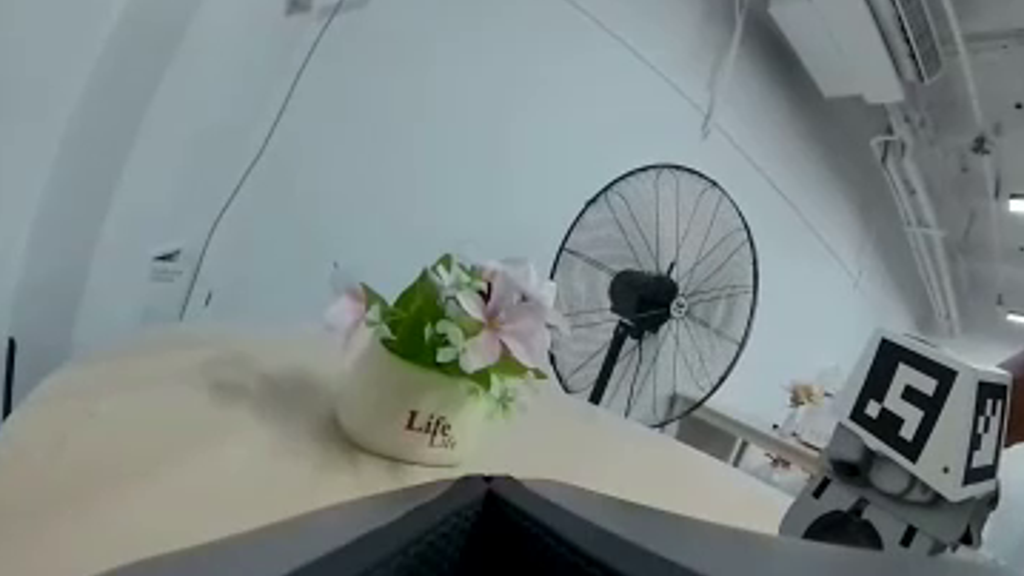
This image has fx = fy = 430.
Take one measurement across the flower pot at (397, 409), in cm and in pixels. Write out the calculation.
True size ≈ 12.2 cm
Opposite edges: (340, 382), (476, 442)
Apparent size = √((476 - 340)² + (442 - 382)²) = 149 px
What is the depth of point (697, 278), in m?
1.27
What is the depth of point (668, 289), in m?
1.23
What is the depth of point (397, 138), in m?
1.46
